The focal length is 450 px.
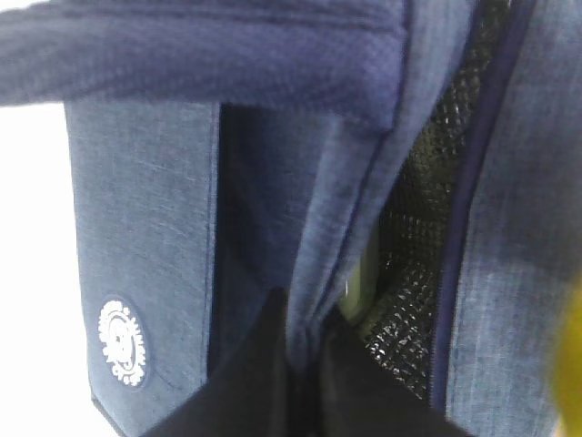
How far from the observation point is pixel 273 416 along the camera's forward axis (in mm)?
65

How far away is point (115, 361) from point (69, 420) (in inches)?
4.15

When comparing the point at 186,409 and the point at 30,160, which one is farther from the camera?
the point at 30,160

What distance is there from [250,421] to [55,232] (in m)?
0.200

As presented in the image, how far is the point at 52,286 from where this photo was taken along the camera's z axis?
232 mm

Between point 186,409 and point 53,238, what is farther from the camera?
point 53,238

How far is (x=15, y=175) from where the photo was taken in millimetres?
214

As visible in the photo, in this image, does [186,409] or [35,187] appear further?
[35,187]

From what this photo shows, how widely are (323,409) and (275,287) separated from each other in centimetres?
5.0

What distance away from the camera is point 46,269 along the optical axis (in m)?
0.229

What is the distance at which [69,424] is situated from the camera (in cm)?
25.1

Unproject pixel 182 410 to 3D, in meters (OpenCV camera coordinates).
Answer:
(-0.016, 0.031, 0.068)

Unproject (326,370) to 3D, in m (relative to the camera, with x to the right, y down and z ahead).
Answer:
(0.006, 0.030, 0.080)

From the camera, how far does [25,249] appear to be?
0.730ft

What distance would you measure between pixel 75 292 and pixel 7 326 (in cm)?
3.4

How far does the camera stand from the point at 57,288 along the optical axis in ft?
0.765

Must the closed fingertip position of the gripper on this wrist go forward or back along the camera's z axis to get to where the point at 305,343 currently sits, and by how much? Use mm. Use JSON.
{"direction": "back", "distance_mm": 30}

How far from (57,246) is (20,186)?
0.113 feet

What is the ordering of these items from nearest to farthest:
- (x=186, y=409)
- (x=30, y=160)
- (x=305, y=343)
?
(x=186, y=409) < (x=305, y=343) < (x=30, y=160)

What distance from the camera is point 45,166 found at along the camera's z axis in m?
0.219

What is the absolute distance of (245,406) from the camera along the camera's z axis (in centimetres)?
6.8

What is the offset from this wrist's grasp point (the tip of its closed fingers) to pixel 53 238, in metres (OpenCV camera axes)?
(-0.123, -0.018, 0.107)

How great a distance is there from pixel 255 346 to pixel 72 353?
7.83 inches

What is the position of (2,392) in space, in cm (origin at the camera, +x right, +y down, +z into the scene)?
(-14.8, 9.7, 23.1)

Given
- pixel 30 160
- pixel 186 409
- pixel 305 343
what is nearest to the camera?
pixel 186 409

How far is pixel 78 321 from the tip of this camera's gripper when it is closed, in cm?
17.1
